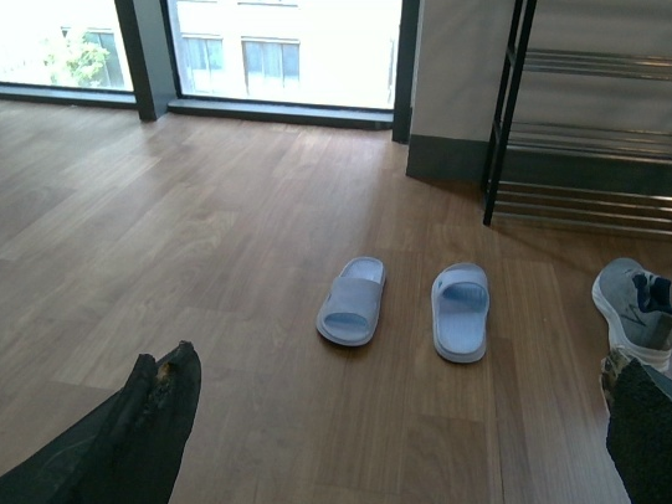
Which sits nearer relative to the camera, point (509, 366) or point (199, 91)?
point (509, 366)

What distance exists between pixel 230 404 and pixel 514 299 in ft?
1.692

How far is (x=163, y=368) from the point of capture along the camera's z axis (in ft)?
0.289

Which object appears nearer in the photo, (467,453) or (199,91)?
(467,453)

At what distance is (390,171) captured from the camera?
1362 millimetres

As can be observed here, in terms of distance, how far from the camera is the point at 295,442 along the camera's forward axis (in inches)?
25.44

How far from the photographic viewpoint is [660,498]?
0.080 meters

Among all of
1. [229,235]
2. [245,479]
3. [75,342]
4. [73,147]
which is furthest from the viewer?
[73,147]

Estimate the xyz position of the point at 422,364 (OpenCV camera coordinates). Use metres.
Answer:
(0.133, 0.171, 0.752)

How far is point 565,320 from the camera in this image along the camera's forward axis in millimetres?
825

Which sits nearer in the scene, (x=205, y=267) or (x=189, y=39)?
(x=205, y=267)

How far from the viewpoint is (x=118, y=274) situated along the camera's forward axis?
38.09 inches

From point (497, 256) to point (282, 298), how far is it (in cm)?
44.3

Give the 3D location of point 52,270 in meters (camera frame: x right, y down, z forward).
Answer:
(-0.554, 0.035, 0.984)

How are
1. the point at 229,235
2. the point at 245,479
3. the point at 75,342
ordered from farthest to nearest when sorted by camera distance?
the point at 229,235 → the point at 75,342 → the point at 245,479

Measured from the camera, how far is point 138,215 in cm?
117.3

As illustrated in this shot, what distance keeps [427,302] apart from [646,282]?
0.346m

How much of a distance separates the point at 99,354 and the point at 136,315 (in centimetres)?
9.6

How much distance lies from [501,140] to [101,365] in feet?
3.006

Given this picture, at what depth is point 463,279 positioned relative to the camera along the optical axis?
0.838 metres

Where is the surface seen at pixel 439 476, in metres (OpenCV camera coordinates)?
(0.128, 0.278, 0.606)

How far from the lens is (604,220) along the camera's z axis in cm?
112.1

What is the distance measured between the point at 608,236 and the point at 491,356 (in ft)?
1.637
